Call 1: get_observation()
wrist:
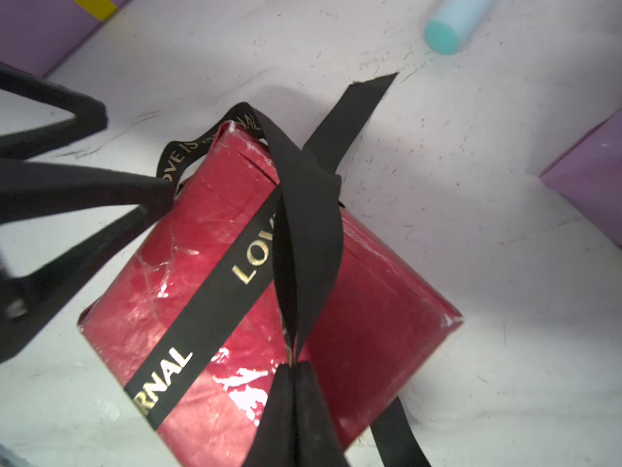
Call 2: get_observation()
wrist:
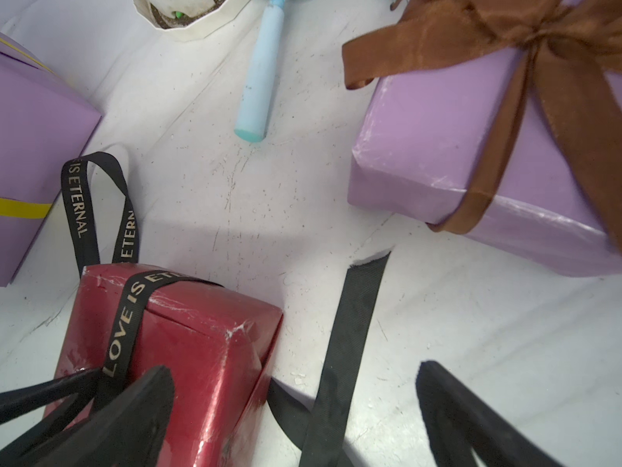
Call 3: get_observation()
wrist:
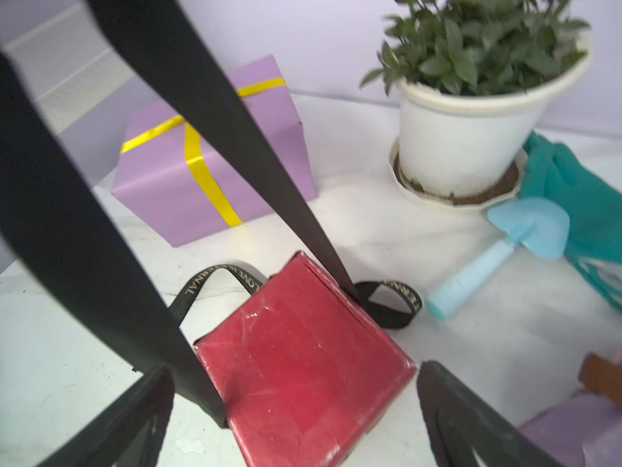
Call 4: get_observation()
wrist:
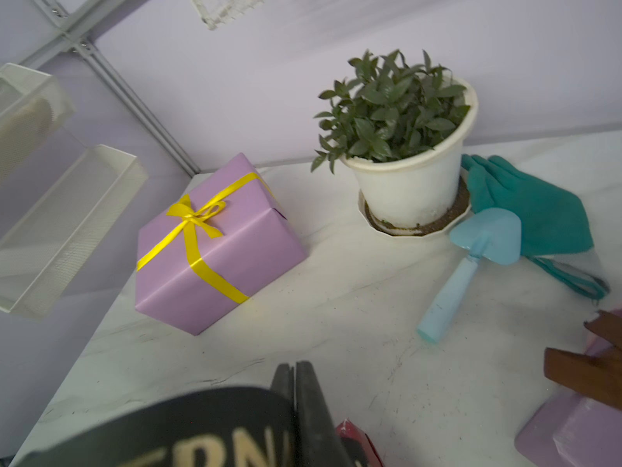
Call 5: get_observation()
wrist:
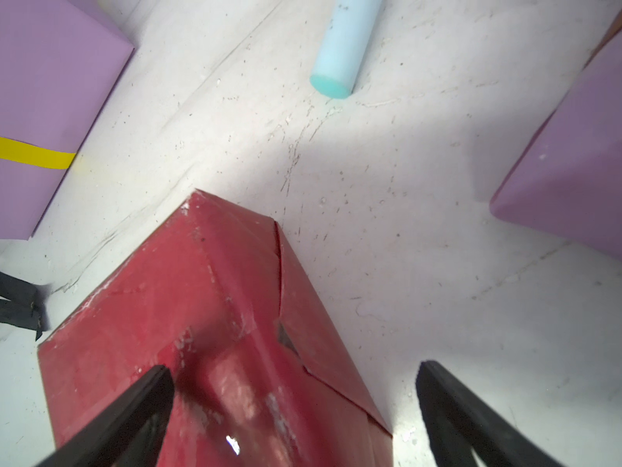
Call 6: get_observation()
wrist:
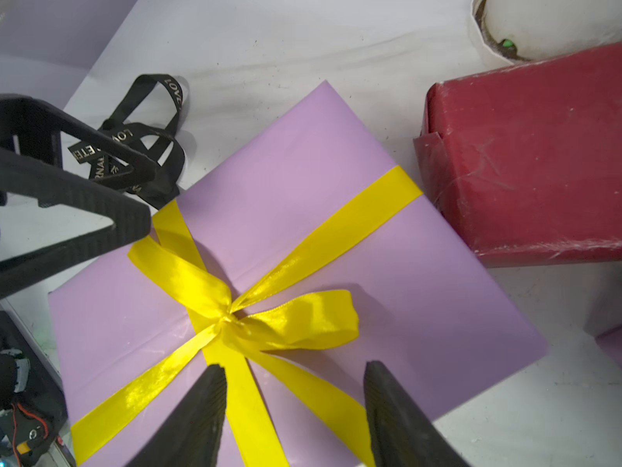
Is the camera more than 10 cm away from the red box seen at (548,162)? yes
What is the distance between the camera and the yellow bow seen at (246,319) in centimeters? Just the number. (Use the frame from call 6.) 13.1
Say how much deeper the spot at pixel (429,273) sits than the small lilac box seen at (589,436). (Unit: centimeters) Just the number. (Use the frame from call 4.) 17.7
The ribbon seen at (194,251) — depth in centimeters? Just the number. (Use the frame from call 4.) 36.0
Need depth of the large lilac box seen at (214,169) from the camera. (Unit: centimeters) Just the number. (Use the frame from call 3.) 30.1
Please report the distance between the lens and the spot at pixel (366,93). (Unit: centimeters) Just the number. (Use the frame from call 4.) 26.4
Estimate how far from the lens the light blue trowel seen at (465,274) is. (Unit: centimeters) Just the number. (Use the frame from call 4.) 32.3
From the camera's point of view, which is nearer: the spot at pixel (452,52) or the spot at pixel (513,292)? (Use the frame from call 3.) spot at pixel (452,52)
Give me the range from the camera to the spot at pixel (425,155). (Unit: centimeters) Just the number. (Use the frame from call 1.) 18.7
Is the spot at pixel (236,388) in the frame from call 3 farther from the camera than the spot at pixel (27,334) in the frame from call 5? no
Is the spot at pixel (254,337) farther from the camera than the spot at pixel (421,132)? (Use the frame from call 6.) no
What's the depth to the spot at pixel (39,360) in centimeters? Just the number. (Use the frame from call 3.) 33.5
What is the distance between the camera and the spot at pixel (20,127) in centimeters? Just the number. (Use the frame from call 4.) 37.3
